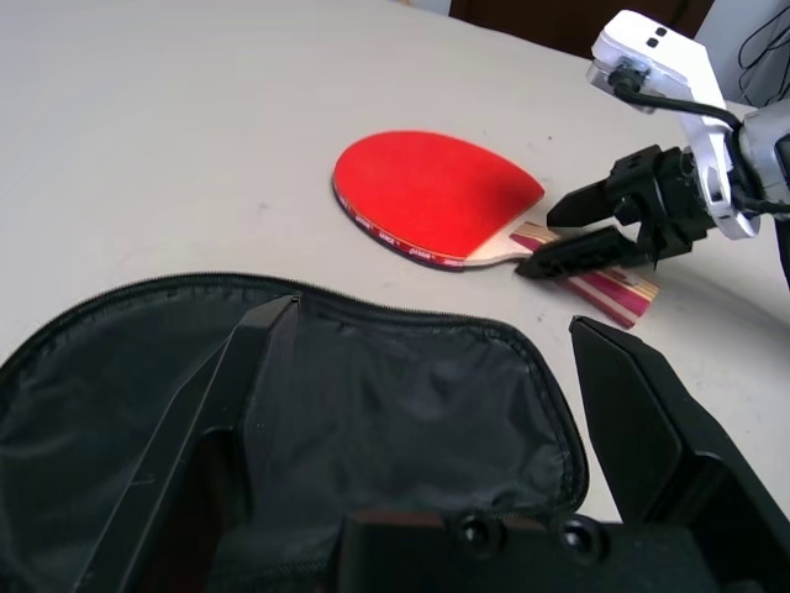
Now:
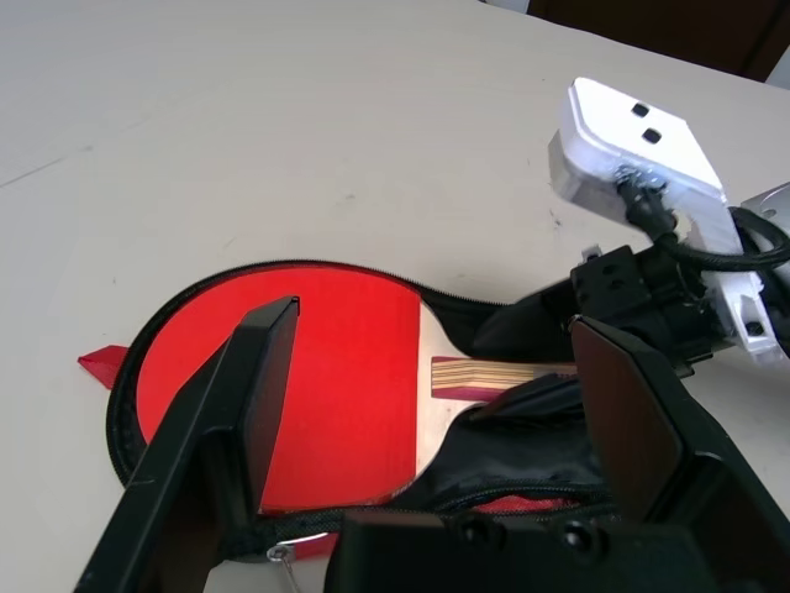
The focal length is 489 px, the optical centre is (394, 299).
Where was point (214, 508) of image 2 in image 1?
on the gripper
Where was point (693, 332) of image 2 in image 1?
moved
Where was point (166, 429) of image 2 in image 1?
on the gripper
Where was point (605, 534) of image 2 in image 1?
on the gripper
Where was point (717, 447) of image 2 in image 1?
on the gripper
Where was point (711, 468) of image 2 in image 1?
on the gripper
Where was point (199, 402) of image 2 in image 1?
on the gripper
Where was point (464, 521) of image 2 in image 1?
on the gripper
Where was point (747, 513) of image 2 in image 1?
on the gripper
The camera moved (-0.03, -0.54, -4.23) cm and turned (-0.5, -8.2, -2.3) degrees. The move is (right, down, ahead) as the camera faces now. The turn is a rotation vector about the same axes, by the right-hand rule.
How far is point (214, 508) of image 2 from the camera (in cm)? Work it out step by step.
In image 1: it moves with the camera, so can't triangulate
Estimated depth ≈ 8.2 cm
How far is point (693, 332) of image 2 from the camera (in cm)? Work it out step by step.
In image 1: it moved, so can't triangulate
Estimated depth ≈ 20.5 cm
